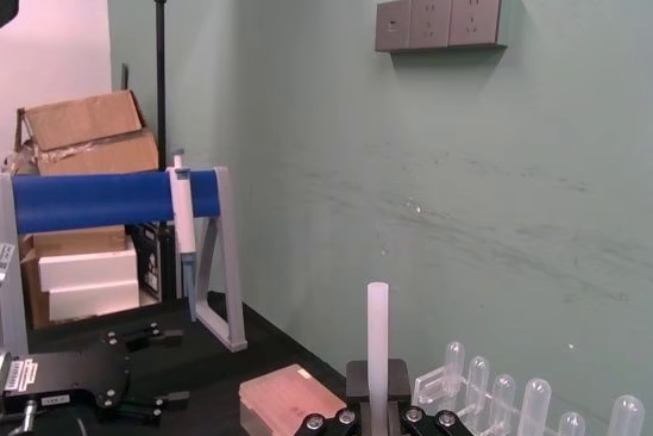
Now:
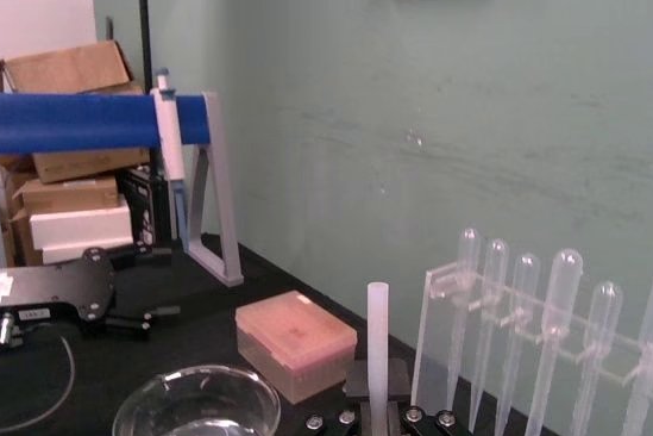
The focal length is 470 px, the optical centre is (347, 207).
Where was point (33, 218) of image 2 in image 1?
[42, 260]
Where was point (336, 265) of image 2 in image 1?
[336, 320]
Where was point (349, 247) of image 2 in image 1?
[349, 304]
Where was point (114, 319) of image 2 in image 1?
[129, 406]
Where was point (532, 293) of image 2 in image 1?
[510, 403]
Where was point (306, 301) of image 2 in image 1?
[306, 376]
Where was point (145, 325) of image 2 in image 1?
[157, 412]
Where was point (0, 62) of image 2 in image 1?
[20, 110]
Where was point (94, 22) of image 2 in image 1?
[110, 66]
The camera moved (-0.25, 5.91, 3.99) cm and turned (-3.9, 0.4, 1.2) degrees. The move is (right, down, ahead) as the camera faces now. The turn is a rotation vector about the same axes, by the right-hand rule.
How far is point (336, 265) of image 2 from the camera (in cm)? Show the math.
In image 1: (336, 320)
Lens distortion: small
With the camera's turn undone = (336, 320) rotated by (3.9, -0.4, -1.2) degrees = (335, 287)
Parallax in y = 287 - 265 = 22 px
Pixels from centre = 287 - 207 = 80 px
Depth = (focal length * move down - pixels from centre * move ahead) / parallax = (470 * 5.91 - 80 * 3.99) / 22 = (2777.7 - 319.2) / 22 = 2458.5 / 22 = 111.8 cm
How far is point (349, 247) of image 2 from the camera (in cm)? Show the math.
In image 1: (349, 304)
Lens distortion: small
With the camera's turn undone = (349, 304) rotated by (3.9, -0.4, -1.2) degrees = (347, 271)
Parallax in y = 271 - 247 = 24 px
Pixels from centre = 271 - 207 = 64 px
Depth = (focal length * move down - pixels from centre * move ahead) / parallax = (470 * 5.91 - 64 * 3.99) / 24 = (2777.7 - 255.36) / 24 = 2522.34 / 24 = 105.1 cm
